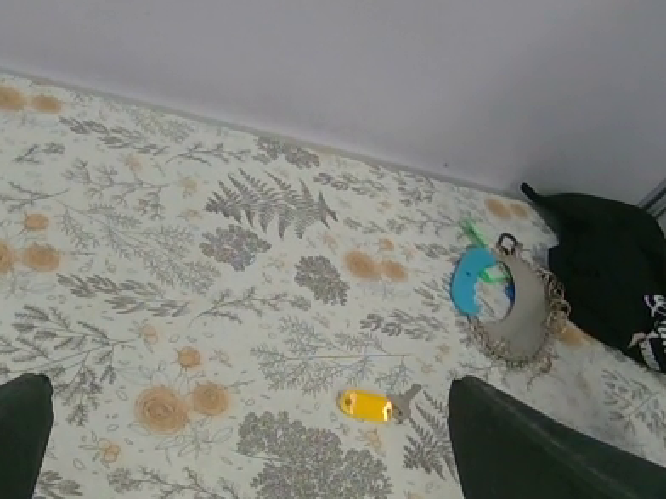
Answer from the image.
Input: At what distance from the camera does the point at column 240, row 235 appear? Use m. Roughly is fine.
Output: Looks like 0.63 m.
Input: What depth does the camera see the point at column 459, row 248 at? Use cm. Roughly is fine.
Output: About 79 cm.
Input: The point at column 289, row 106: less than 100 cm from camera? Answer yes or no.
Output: yes
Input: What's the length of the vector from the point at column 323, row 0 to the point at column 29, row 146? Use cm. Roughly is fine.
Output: 33 cm or so.
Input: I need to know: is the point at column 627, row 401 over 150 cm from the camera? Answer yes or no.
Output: no
